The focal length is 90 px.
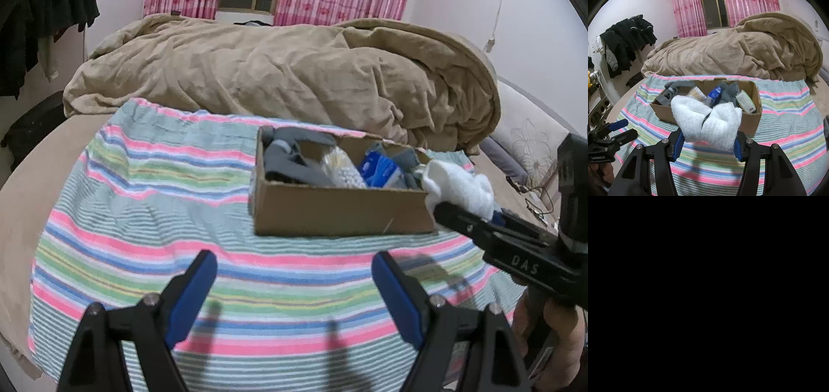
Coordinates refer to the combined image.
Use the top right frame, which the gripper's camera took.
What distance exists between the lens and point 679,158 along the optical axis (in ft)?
0.500

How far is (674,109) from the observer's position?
0.104 meters

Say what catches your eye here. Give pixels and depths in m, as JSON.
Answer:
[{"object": "cardboard box", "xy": [750, 122], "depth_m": 0.141}, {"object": "blue packet", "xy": [715, 93], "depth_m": 0.202}, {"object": "pale packet", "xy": [746, 101], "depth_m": 0.173}]

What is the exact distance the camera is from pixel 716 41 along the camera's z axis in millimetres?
418

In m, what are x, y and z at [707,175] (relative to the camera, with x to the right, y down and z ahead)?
(0.002, 0.136, 0.125)

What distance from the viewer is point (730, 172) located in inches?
4.86

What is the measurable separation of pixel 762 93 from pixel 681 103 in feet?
0.866

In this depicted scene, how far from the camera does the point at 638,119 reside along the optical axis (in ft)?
0.899

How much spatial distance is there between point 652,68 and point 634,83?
971 mm

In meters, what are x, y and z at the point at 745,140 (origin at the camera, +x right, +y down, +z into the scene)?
(0.038, 0.041, 0.080)

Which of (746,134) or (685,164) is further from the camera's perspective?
(746,134)

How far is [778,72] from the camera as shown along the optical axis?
0.306 meters

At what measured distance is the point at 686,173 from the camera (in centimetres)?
12.8

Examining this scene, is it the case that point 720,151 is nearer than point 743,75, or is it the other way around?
point 720,151

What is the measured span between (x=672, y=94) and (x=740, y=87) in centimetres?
18.2

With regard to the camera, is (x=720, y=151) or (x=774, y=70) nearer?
(x=720, y=151)

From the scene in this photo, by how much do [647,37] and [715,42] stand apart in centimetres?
152.8

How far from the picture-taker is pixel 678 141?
3.21 inches
